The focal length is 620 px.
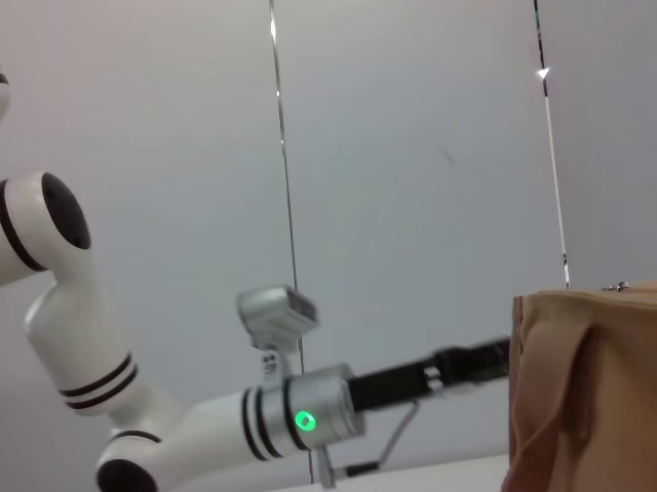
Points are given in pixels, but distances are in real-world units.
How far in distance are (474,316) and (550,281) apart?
0.400 feet

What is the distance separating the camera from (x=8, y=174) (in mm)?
759

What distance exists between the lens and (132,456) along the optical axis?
45.5cm

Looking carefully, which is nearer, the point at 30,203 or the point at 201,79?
the point at 30,203

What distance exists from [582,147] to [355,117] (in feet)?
1.024

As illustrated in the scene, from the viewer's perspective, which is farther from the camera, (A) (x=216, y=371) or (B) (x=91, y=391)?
(A) (x=216, y=371)

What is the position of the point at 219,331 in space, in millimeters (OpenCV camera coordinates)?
(-147, 107, 785)

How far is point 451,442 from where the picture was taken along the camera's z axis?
835 millimetres

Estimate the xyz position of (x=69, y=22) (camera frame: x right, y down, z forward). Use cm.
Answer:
(-33.4, -28.4, 78.9)

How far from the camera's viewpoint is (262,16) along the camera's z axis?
0.835m

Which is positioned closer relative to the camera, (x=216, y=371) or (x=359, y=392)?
(x=359, y=392)

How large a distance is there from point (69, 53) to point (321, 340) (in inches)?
18.99

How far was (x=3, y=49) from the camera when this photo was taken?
77.0 cm

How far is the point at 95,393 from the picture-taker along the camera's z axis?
1.459 feet

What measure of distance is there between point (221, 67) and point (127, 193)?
0.671 ft

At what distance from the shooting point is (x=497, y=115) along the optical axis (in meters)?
0.886

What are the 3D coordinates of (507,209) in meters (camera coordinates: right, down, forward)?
(0.241, -0.053, 0.875)

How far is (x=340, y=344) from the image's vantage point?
0.816 meters

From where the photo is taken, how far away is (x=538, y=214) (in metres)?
0.881

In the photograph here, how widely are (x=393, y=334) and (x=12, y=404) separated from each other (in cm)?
47.3

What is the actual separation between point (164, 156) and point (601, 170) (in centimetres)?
57.0
